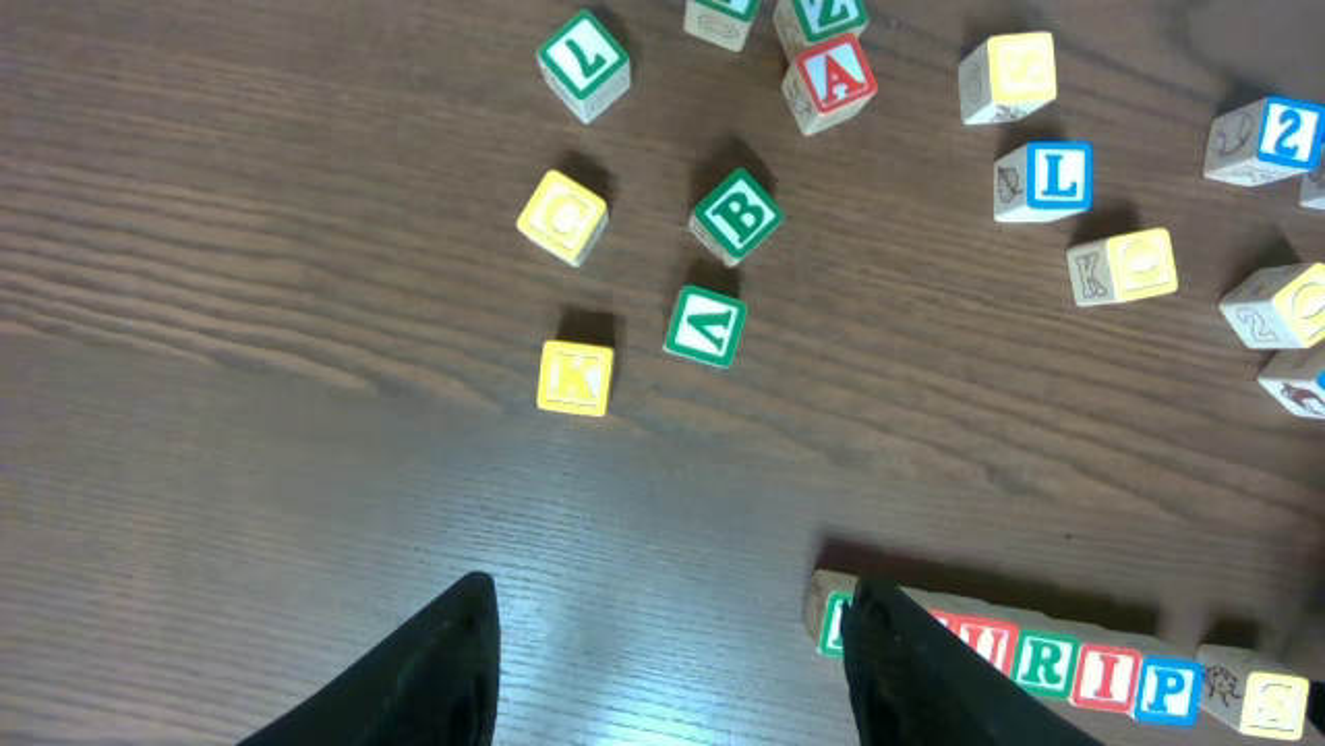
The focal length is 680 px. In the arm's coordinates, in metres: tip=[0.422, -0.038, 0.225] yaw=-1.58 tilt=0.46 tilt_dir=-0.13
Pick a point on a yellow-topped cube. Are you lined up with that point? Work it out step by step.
Yellow-topped cube: pixel (564, 218)
Going straight down, the gripper lands at: (636, 442)
Error right in the image ≈ -0.033 m
Error up in the image ≈ 0.100 m
Image right, in the arm's axes = (cos(yaw), sin(yaw)) = (cos(-1.58), sin(-1.58)) = (-0.009, -1.000)
Image up, in the arm's axes = (-sin(yaw), cos(yaw)) = (1.000, -0.009)
Move = error right × image right + error up × image up = -0.033 × (-0.009, -1.000) + 0.100 × (1.000, -0.009) = (0.100, 0.032) m
Target = tip + move = (0.422, -0.038) + (0.100, 0.032) = (0.522, -0.006) m
Distance to move = √(0.100² + 0.032²) = 0.105 m
Lined up (within 0.02 m)? 0.105 ≥ 0.02, so no
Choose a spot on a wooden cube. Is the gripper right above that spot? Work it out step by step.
Wooden cube: pixel (1005, 71)
Going straight down, the gripper lands at: (636, 442)
Error right in the image ≈ 0.161 m
Error up in the image ≈ 0.169 m
Image right, in the arm's axes = (cos(yaw), sin(yaw)) = (cos(-1.58), sin(-1.58)) = (-0.009, -1.000)
Image up, in the arm's axes = (-sin(yaw), cos(yaw)) = (1.000, -0.009)
Move = error right × image right + error up × image up = 0.161 × (-0.009, -1.000) + 0.169 × (1.000, -0.009) = (0.168, -0.163) m
Target = tip + move = (0.422, -0.038) + (0.168, -0.163) = (0.590, -0.201) m
Distance to move = √(0.168² + (-0.163)²) = 0.234 m
Lined up (within 0.02 m)? 0.234 ≥ 0.02, so no
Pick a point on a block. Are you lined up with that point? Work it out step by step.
Block: pixel (582, 54)
Going straight down, the gripper lands at: (636, 442)
Error right in the image ≈ -0.026 m
Error up in the image ≈ 0.171 m
Image right, in the arm's axes = (cos(yaw), sin(yaw)) = (cos(-1.58), sin(-1.58)) = (-0.009, -1.000)
Image up, in the arm's axes = (-sin(yaw), cos(yaw)) = (1.000, -0.009)
Move = error right × image right + error up × image up = -0.026 × (-0.009, -1.000) + 0.171 × (1.000, -0.009) = (0.171, 0.024) m
Target = tip + move = (0.422, -0.038) + (0.171, 0.024) = (0.593, -0.014) m
Distance to move = √(0.171² + 0.024²) = 0.173 m
Lined up (within 0.02 m)? 0.173 ≥ 0.02, so no
